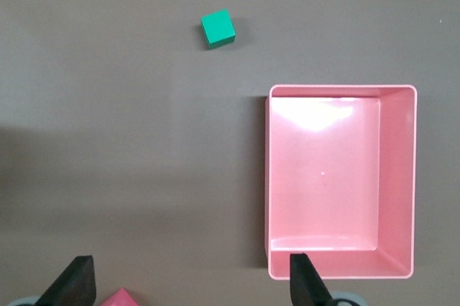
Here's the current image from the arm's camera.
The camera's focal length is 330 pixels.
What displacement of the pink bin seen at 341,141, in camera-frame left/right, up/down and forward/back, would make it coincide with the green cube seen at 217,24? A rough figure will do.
left by 0.24 m; up by 0.21 m; back by 0.05 m
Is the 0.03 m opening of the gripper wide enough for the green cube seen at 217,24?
no
